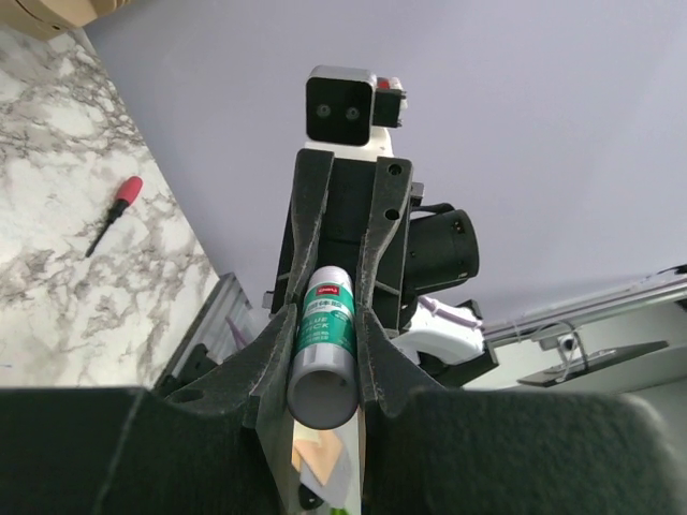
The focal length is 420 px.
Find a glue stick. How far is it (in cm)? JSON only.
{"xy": [323, 350], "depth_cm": 10.4}
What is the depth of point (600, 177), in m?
0.732
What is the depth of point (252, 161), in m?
0.748
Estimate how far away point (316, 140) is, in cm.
27.3
